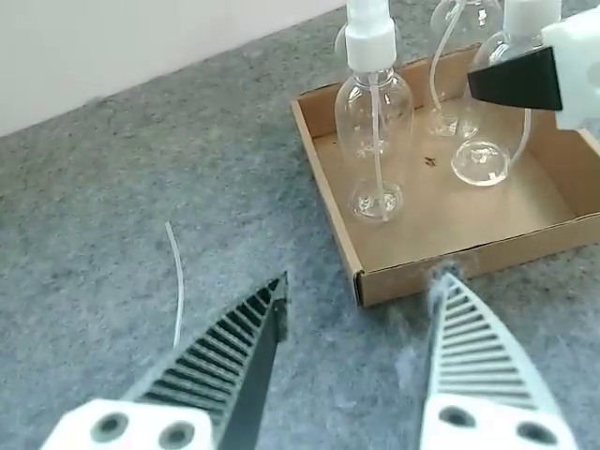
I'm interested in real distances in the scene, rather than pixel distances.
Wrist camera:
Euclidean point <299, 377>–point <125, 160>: 235 mm
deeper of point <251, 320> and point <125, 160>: Point <125, 160>
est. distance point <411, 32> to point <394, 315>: 281 mm
